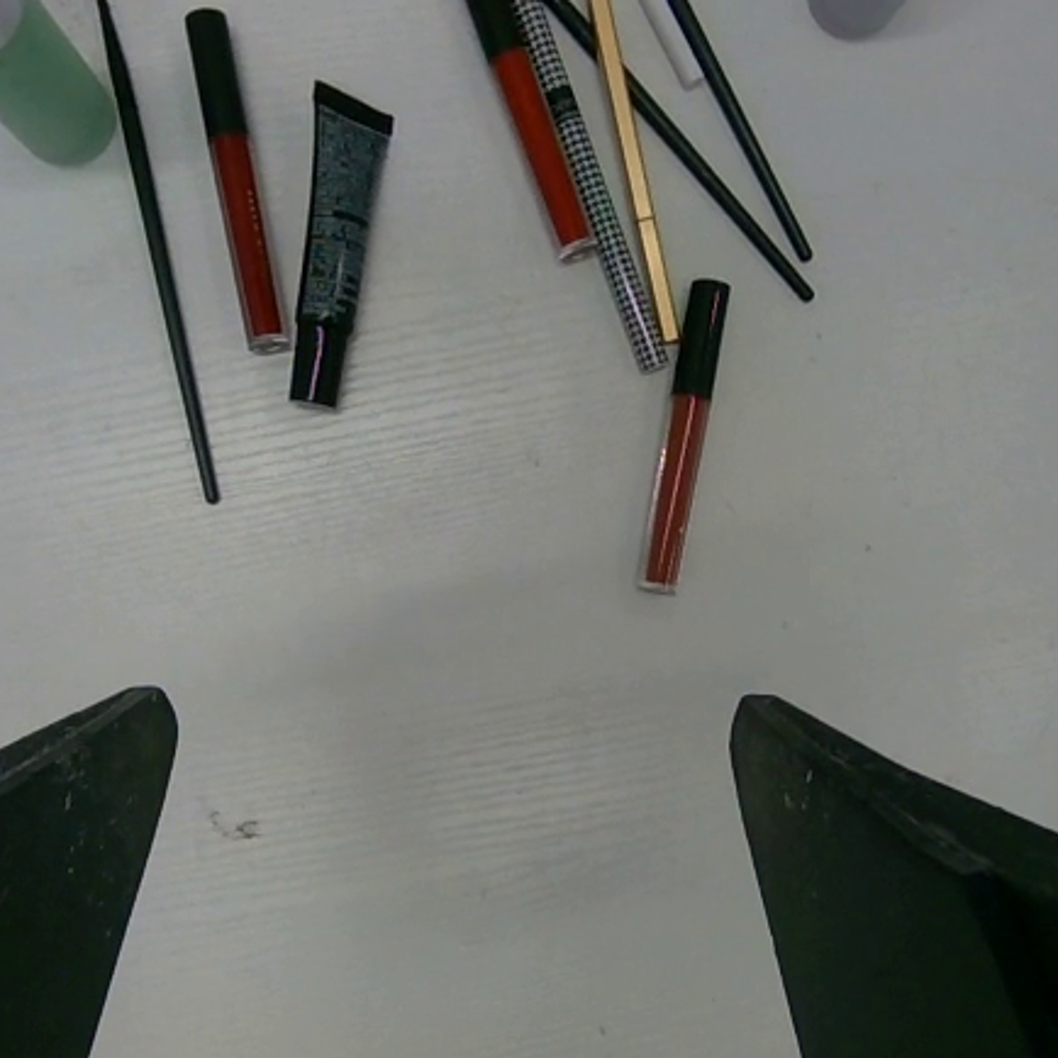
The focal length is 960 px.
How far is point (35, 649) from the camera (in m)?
0.309
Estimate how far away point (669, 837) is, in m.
0.329
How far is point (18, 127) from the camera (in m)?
0.270
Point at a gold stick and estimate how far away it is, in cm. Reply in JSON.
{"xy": [613, 71], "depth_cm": 29.9}
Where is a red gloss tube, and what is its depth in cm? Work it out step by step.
Pixel: (710, 298)
Opposite edges: (657, 590), (713, 280)
Apparent span = √((713 - 657)² + (590 - 280)²) = 315 px
Real span ≈ 10.1 cm
Distance from the camera = focal length · real span / apparent span = 960 · 10.1 / 315 = 30.8 cm
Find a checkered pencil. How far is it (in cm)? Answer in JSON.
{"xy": [635, 310], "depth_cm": 30.8}
